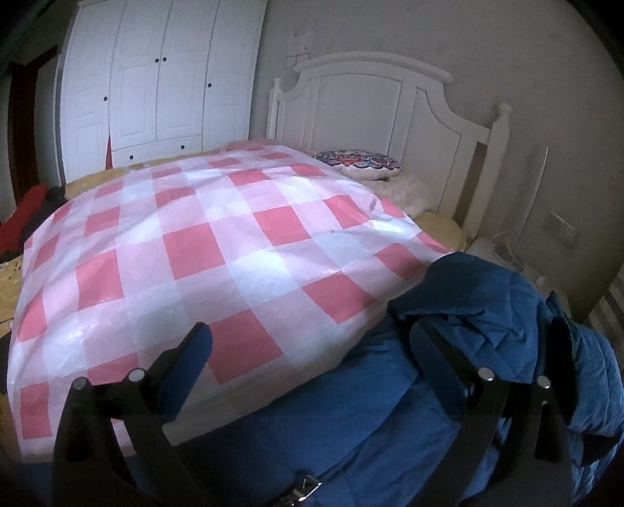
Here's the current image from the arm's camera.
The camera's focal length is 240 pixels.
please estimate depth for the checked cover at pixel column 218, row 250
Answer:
Around 22.4 centimeters
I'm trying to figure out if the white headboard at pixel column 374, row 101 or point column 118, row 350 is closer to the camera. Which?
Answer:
Point column 118, row 350
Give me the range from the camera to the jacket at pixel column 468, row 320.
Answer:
Around 13.7 centimeters
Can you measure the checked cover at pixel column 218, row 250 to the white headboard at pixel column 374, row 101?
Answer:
Around 109.2 centimeters
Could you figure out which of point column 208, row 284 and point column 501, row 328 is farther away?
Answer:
Point column 208, row 284
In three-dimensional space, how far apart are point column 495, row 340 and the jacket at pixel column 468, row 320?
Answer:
Around 2.6 centimeters
